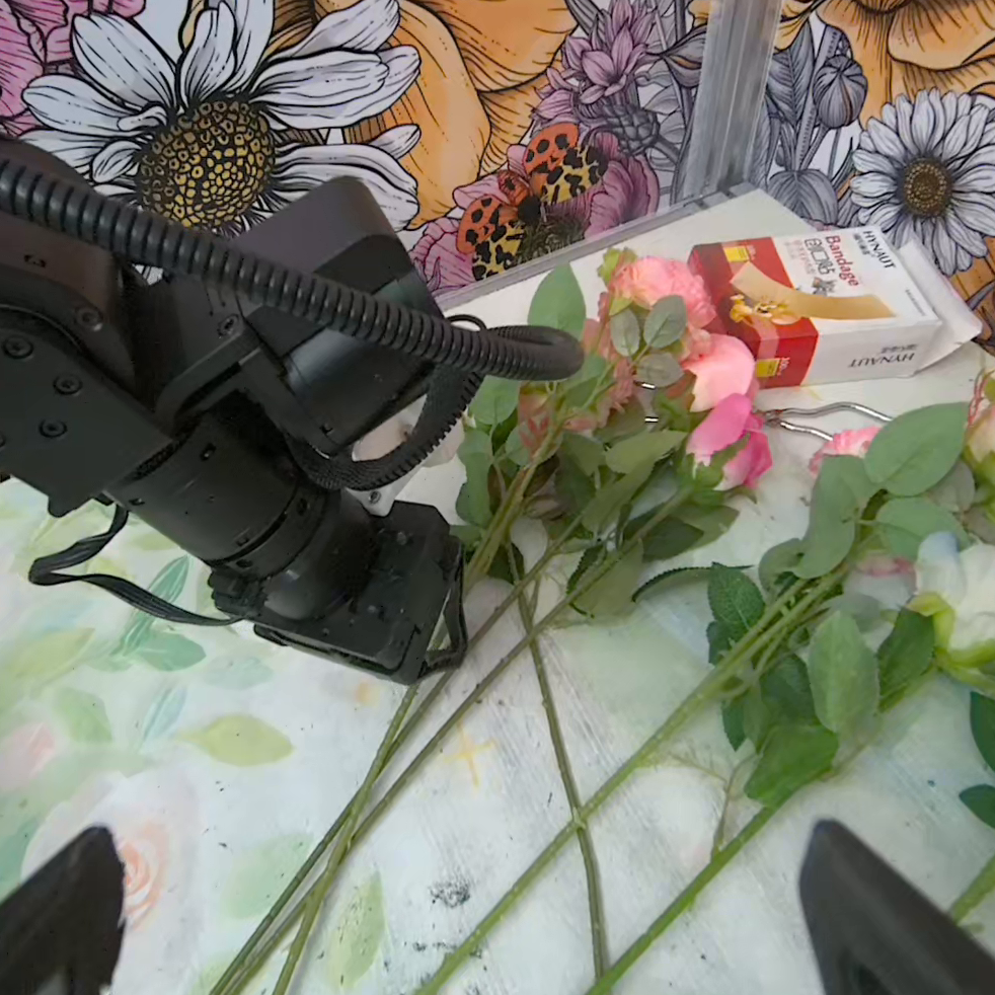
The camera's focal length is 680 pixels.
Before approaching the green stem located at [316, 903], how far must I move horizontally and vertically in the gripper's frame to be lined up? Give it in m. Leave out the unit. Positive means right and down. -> -0.066, 0.217
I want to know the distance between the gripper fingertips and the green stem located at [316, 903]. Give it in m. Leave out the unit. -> 0.262
